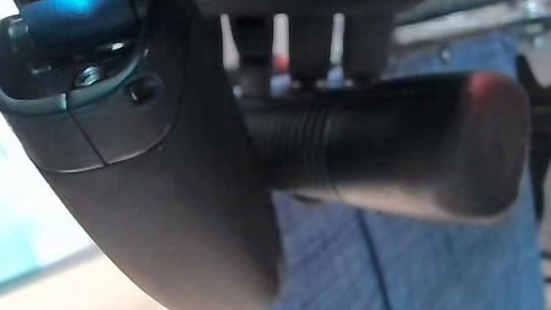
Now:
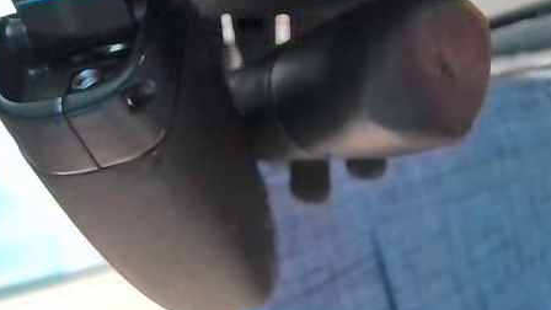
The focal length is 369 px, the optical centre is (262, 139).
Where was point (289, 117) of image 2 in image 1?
moved
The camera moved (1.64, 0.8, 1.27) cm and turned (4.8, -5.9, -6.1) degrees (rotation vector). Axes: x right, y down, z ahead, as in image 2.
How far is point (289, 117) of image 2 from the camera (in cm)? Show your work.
Same point in image 1: it moved, so can't triangulate
Depth by eye ≈ 9.1 cm
